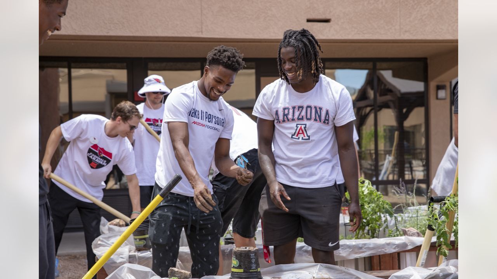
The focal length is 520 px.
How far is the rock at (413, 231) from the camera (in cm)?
428.9
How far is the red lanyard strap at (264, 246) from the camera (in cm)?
344.5
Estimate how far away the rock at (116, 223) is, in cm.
487.1
